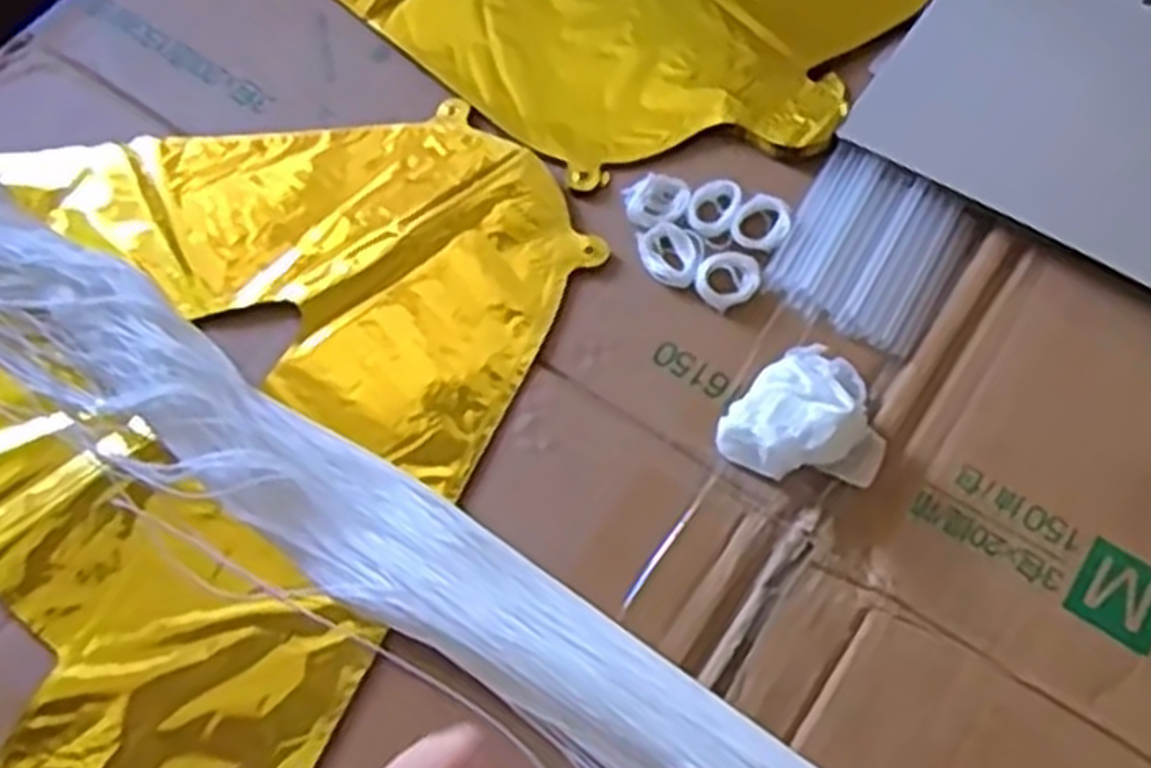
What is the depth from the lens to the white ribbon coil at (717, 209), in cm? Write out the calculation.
Opposite edges: (728, 179), (701, 236)
Actual size parallel to the image plane ~ 2.8 cm
Size in pixels = sqrt((728 - 701)**2 + (236 - 179)**2) = 63 px
Focal length ~ 1120 px
Distance = focal length * actual size / size in pixels = 1120 * 2.8 / 63 = 49.8 cm
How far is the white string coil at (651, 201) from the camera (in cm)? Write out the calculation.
Opposite edges: (621, 196), (691, 196)
Actual size parallel to the image plane ~ 3.2 cm
Size in pixels = 691 - 621 = 70 px
Distance = focal length * actual size / size in pixels = 1120 * 3.2 / 70 = 51.2 cm
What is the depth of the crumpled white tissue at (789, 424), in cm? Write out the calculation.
Opposite edges: (714, 440), (885, 440)
Actual size parallel to the image plane ~ 6.8 cm
Size in pixels = 885 - 714 = 171 px
Distance = focal length * actual size / size in pixels = 1120 * 6.8 / 171 = 44.5 cm
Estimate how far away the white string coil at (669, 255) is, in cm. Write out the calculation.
Opposite edges: (670, 222), (670, 287)
Actual size parallel to the image plane ~ 2.9 cm
Size in pixels = 287 - 222 = 65 px
Distance = focal length * actual size / size in pixels = 1120 * 2.9 / 65 = 50.0 cm
